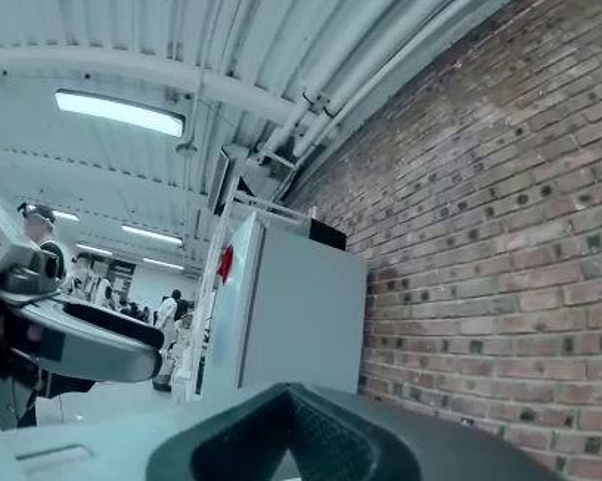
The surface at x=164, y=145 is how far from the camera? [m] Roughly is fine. 2.3 m
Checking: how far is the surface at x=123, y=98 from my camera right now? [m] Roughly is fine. 1.7 m
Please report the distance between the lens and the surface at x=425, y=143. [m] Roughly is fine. 1.0 m
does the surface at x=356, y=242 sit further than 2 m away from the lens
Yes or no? no
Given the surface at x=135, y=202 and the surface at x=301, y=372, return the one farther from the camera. the surface at x=135, y=202
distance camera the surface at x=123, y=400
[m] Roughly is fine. 1.7 m
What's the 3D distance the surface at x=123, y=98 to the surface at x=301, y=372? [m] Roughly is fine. 2.7 m
